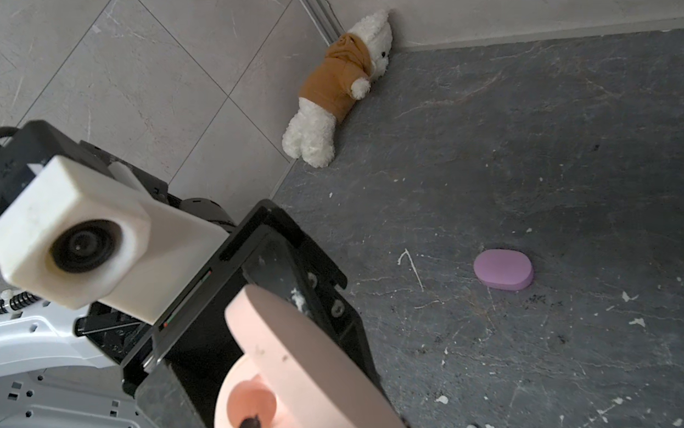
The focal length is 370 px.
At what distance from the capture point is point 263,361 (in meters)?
0.083

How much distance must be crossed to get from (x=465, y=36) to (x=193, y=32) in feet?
1.649

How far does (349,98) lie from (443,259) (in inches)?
14.95

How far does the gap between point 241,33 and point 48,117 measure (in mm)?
388

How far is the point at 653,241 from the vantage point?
0.416 metres

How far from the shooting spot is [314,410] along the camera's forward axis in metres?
0.078

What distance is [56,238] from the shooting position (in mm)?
90

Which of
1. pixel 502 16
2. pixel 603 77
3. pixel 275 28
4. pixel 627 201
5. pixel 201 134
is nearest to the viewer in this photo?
pixel 627 201

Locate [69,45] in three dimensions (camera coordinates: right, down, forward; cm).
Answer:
(-43.9, -25.3, 54.5)

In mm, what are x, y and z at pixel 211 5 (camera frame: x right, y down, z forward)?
(-254, -371, 689)

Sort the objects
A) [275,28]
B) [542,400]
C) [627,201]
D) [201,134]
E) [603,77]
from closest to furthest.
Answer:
[542,400], [627,201], [603,77], [201,134], [275,28]

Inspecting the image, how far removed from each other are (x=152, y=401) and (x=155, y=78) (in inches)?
25.92

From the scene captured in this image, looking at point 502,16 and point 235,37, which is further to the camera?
point 235,37

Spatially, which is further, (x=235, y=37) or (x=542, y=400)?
(x=235, y=37)

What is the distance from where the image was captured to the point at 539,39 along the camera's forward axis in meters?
0.625

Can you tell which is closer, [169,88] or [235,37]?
[169,88]

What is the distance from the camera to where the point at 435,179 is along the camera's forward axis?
59.2 centimetres

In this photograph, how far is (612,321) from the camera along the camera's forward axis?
0.398 meters

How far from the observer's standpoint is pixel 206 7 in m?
0.682

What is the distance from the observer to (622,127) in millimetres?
489

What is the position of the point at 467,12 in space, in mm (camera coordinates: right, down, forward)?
(207, -320, 677)

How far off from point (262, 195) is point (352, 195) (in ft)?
0.945

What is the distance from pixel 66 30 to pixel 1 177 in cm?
61.5
